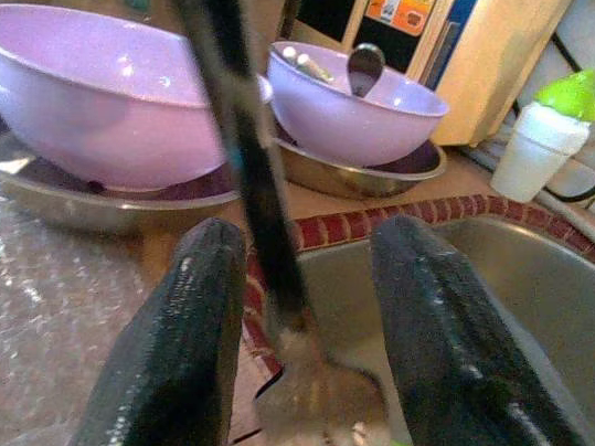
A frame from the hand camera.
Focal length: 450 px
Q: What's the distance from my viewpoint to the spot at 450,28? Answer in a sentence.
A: The camera is separated from the spot at 450,28 by 350 mm.
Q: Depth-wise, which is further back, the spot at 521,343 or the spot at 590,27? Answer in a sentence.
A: Depth comparison of the spot at 521,343 and the spot at 590,27: the farther is the spot at 590,27.
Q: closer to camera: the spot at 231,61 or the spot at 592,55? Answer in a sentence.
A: Comparing how far the spot at 231,61 and the spot at 592,55 are from the camera, the nearer is the spot at 231,61.
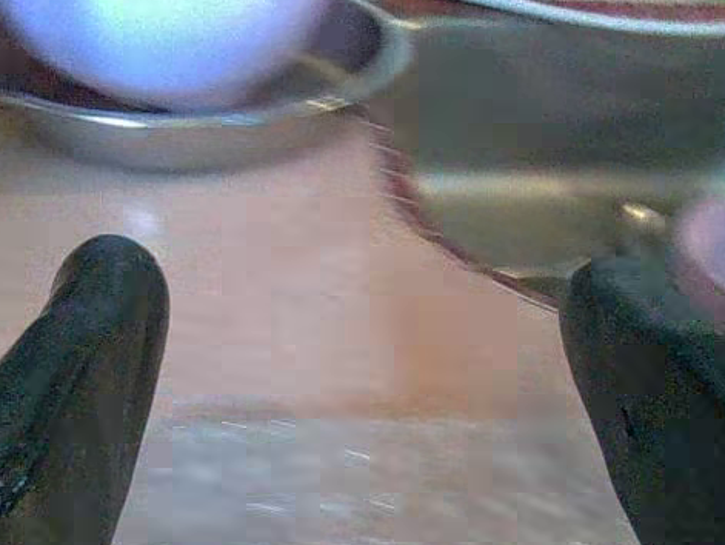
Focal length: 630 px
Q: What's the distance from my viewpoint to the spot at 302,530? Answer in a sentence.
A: The camera is separated from the spot at 302,530 by 121 mm.
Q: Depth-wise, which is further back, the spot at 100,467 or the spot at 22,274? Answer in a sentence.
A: Depth comparison of the spot at 100,467 and the spot at 22,274: the farther is the spot at 22,274.
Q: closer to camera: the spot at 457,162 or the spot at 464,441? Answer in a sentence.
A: Comparing how far the spot at 457,162 and the spot at 464,441 are from the camera, the nearer is the spot at 464,441.
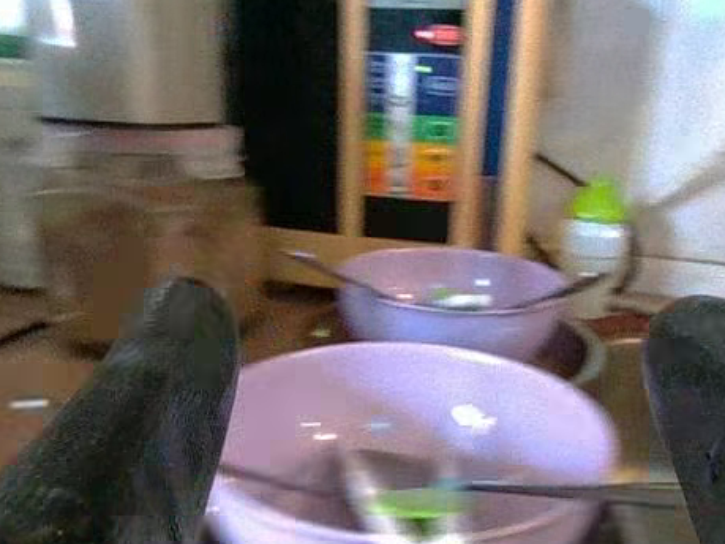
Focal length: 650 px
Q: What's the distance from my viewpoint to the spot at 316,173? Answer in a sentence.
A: The camera is separated from the spot at 316,173 by 484 mm.
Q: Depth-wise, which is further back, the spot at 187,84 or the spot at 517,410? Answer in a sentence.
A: Depth comparison of the spot at 187,84 and the spot at 517,410: the farther is the spot at 187,84.
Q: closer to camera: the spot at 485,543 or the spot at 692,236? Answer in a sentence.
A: Comparing how far the spot at 485,543 and the spot at 692,236 are from the camera, the nearer is the spot at 485,543.
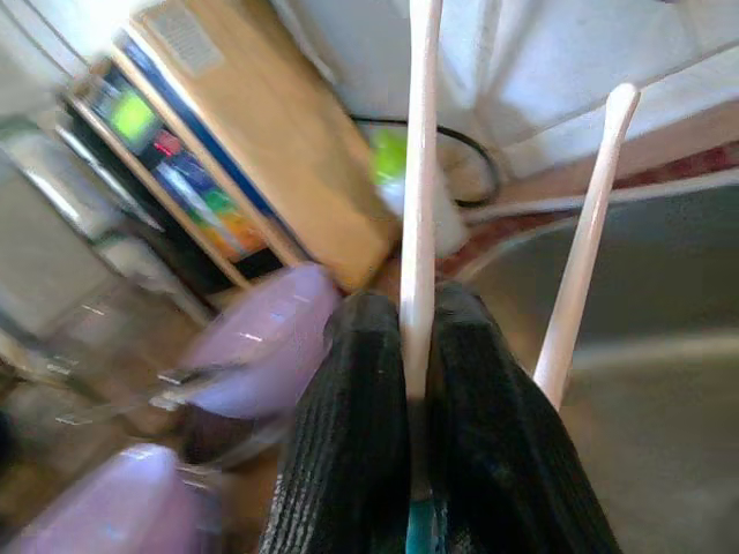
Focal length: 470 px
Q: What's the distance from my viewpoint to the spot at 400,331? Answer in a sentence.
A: The camera is separated from the spot at 400,331 by 78 mm.
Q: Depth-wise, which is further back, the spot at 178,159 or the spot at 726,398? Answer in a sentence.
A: Depth comparison of the spot at 178,159 and the spot at 726,398: the farther is the spot at 178,159.
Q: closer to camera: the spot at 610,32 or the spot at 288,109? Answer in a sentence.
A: Comparing how far the spot at 610,32 and the spot at 288,109 are from the camera, the nearer is the spot at 610,32.
